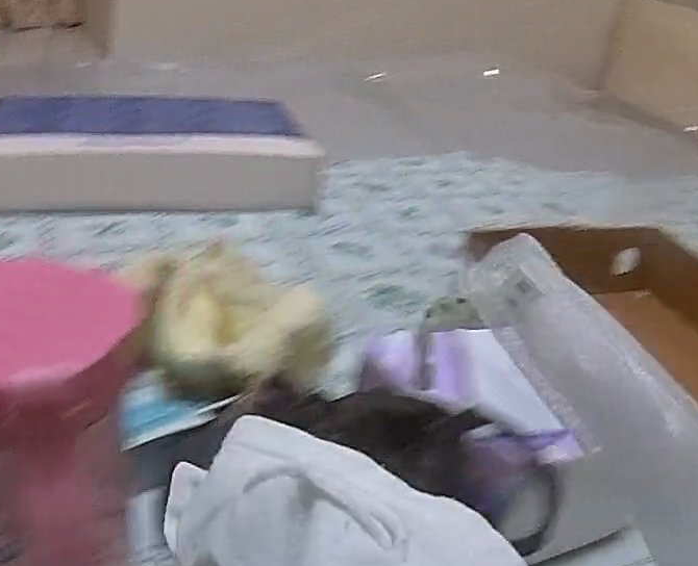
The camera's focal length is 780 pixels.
Query: I want to know how far the white cloth at (330, 555) is from the camera. Report lengths in centimeters.
Result: Approximately 11.3 cm.
Query: Need depth of the spot at pixel (681, 459) from the camera. Report lengths in centimeters.
Result: Approximately 20.2 cm.
Query: dist the white cloth at (330, 555) to the yellow cloth at (226, 315) in centimeters?
Result: Approximately 34.8 cm.
Query: Estimate the distance between the camera and the spot at pixel (282, 208). Report lengths in centimeters.
Result: Approximately 74.0 cm.
Query: Camera-to-spot at pixel (483, 70) range in centimeters?
Result: Approximately 161.4 cm.
Query: Is the blue-topped white box at (143, 154) farther from the camera than the yellow cloth at (226, 315)?
Result: Yes.
Query: Which is nearest the camera out of the spot at pixel (479, 197) and the pink-capped bottle at (28, 451)?
Result: The pink-capped bottle at (28, 451).
Query: For this image, is the spot at pixel (606, 205) less than 70 cm away from the camera?
Result: No.
